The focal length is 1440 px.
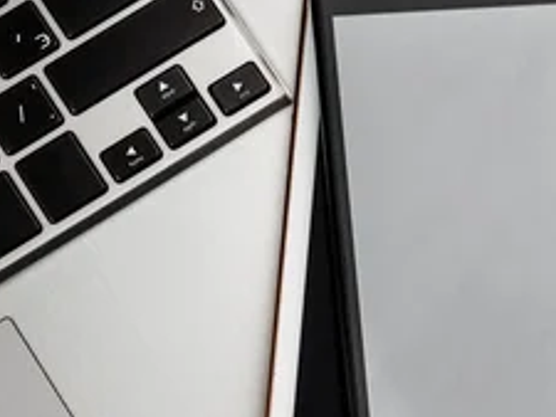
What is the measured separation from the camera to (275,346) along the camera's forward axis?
1.51 ft

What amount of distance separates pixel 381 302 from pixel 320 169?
0.05 metres

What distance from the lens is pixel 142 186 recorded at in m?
0.46

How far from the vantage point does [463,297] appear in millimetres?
465

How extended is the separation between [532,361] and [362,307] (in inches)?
2.3

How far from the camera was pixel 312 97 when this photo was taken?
476mm

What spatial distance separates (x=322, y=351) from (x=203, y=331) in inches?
1.5

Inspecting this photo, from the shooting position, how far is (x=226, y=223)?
18.3 inches

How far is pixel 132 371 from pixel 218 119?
0.28 ft

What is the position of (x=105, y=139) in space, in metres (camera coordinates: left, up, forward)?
(0.05, 0.02, 0.46)

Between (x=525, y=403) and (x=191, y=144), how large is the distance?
14 centimetres

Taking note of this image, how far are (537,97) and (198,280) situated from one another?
0.13m

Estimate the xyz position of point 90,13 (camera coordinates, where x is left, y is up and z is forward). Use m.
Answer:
(0.06, 0.06, 0.46)

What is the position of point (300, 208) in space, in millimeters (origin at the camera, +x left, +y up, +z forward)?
(-7, 0, 471)

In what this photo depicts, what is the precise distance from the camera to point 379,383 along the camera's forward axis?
0.46 metres

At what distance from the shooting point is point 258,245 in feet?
1.54

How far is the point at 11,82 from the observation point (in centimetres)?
46

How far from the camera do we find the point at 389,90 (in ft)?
1.57
